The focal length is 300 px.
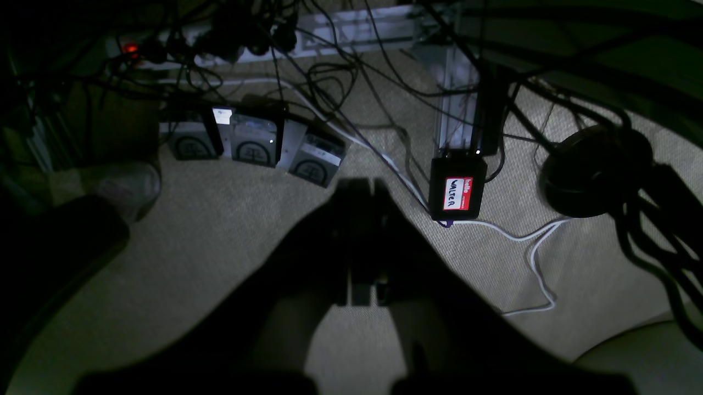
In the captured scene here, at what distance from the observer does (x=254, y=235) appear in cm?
71.3

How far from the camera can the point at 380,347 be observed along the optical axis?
2.793 ft

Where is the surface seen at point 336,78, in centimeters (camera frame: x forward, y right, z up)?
(52.3, -3.6, 21.5)

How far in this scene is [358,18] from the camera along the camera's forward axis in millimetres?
419

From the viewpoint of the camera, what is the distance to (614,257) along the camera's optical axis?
69.3cm

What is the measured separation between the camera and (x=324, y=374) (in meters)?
0.940

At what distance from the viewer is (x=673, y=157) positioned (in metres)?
0.599

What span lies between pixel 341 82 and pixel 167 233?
55.8cm

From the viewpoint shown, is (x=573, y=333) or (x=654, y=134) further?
(x=573, y=333)

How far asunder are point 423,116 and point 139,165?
1.899 feet

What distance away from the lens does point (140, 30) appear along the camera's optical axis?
448 mm

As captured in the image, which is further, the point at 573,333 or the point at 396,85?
the point at 573,333

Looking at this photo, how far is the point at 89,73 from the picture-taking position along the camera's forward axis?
51.5 cm

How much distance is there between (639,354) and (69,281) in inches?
50.86

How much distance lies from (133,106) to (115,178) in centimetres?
14.8

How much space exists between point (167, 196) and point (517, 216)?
2.552ft

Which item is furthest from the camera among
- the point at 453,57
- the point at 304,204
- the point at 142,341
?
the point at 142,341

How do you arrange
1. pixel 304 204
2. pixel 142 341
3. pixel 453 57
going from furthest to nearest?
pixel 142 341
pixel 304 204
pixel 453 57

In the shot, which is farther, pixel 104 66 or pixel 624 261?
pixel 624 261

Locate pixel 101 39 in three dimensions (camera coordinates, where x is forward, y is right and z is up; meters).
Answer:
(0.466, -0.406, 0.256)

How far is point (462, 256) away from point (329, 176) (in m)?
0.380

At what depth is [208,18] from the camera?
16.28 inches

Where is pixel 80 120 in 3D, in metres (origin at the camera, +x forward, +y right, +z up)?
(0.578, -0.544, 0.157)
